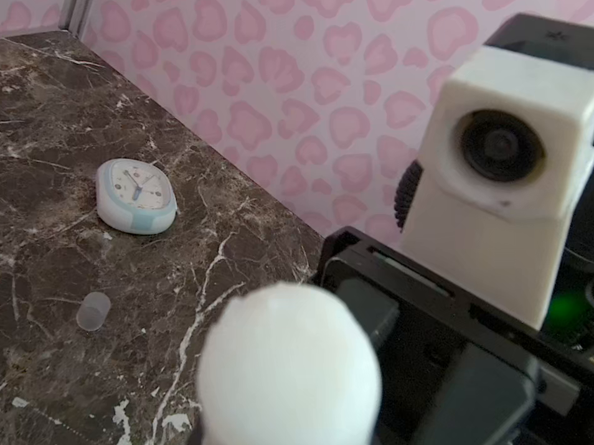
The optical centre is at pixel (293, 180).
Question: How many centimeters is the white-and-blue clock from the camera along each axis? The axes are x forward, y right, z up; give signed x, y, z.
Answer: (50.7, -17.4, -1.6)

